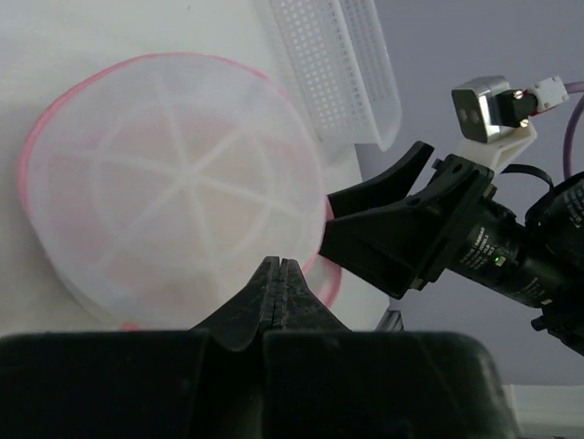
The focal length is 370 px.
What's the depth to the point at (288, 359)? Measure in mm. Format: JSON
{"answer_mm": 32}
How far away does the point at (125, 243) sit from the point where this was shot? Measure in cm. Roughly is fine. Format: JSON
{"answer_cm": 17}
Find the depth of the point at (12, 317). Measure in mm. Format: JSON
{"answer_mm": 193}
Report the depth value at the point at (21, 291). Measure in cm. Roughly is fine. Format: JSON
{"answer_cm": 20}
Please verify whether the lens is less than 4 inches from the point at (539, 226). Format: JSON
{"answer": false}
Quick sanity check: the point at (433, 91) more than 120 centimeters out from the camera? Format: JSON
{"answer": false}
